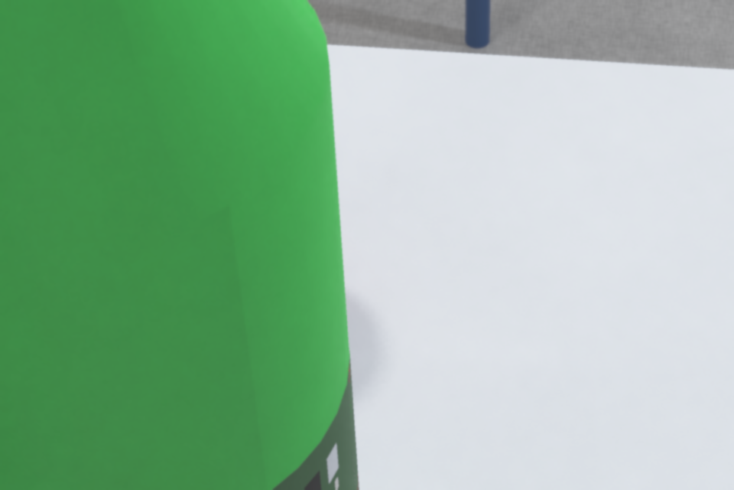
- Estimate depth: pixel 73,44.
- The range from the camera to pixel 73,44 is 255 mm.
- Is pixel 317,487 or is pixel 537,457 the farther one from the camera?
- Looking at pixel 317,487 and pixel 537,457, the one further back is pixel 537,457.
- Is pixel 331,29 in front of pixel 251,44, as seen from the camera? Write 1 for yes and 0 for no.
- 0
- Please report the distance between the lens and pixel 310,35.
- The distance from the camera to pixel 310,35 is 291 mm.
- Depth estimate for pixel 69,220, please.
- The depth of pixel 69,220 is 263 mm.
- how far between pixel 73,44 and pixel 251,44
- Taking depth into account, pixel 73,44 and pixel 251,44 are 31 mm apart.
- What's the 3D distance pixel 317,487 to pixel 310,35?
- The vector from pixel 317,487 to pixel 310,35 has a length of 99 mm.
